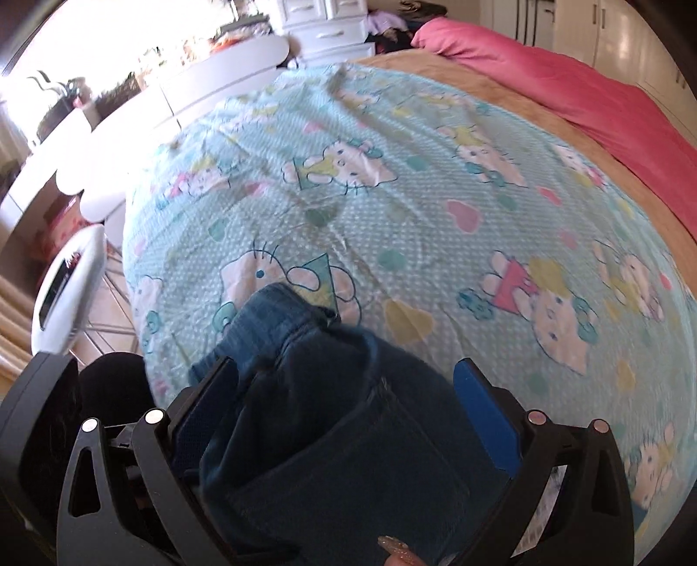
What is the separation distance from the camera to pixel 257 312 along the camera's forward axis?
0.13m

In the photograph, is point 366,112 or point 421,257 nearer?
point 421,257

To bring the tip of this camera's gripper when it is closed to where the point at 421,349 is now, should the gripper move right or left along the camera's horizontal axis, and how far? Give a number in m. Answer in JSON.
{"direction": "right", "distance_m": 0.047}

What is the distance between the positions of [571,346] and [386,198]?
0.674ft

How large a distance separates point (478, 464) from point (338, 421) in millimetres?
86

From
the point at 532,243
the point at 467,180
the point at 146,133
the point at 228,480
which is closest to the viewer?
the point at 228,480

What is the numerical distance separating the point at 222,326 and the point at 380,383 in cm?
12.1

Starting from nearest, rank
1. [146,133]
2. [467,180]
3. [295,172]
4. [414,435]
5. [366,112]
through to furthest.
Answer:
1. [414,435]
2. [467,180]
3. [295,172]
4. [366,112]
5. [146,133]

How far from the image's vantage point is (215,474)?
0.302 feet

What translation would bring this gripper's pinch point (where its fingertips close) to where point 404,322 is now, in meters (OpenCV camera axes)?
(0.038, -0.012, 0.046)

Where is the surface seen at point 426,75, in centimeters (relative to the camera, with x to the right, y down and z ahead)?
(17.0, -44.6, 41.4)

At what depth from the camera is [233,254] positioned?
0.701 feet

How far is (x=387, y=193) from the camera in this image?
23.7cm

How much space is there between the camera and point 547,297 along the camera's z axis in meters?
0.17

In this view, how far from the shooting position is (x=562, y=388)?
0.13 m

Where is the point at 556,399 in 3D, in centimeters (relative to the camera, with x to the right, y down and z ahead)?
(14.8, 8.0, 13.2)

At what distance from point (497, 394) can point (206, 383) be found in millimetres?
105

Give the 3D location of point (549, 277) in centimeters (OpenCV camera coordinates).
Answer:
(17.1, -0.8, 17.7)

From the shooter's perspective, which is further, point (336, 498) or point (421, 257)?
point (421, 257)

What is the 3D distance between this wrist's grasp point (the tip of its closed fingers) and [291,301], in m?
0.04

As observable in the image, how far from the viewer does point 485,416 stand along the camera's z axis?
7.6cm

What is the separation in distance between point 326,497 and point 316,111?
43.5 centimetres

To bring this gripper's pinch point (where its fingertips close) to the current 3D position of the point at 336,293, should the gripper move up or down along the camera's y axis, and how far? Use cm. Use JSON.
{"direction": "up", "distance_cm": 3.1}

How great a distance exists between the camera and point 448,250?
201mm

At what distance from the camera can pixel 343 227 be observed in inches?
8.76

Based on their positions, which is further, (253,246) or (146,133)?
(146,133)

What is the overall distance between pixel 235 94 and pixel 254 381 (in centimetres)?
126.9
